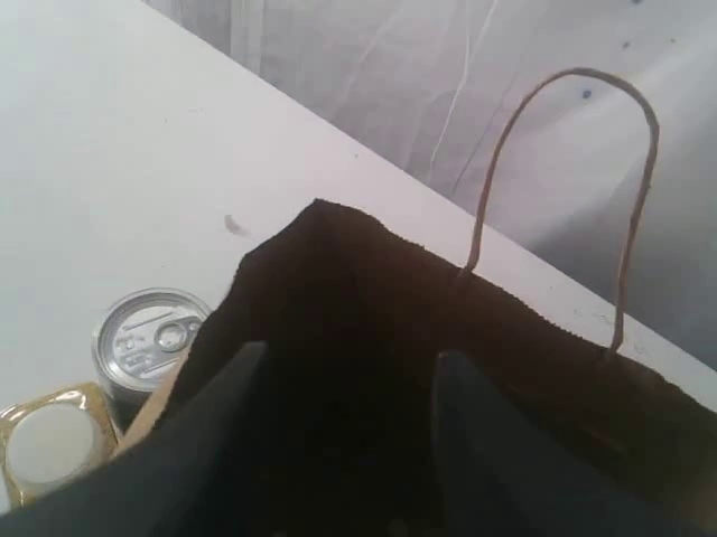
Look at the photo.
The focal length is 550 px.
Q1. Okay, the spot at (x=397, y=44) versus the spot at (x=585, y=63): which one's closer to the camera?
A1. the spot at (x=585, y=63)

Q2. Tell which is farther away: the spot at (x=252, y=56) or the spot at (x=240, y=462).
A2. the spot at (x=252, y=56)

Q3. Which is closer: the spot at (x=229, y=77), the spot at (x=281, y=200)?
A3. the spot at (x=281, y=200)

